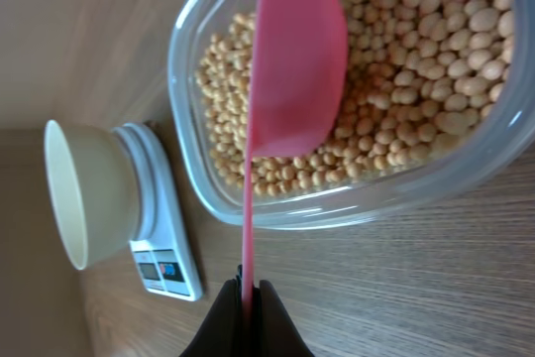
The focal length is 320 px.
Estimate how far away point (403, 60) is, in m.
0.120
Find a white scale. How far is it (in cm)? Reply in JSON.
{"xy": [160, 251], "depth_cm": 37.3}
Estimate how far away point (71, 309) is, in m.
1.001
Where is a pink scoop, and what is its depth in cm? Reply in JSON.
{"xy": [299, 54], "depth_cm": 10.7}
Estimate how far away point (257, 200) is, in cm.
15.6
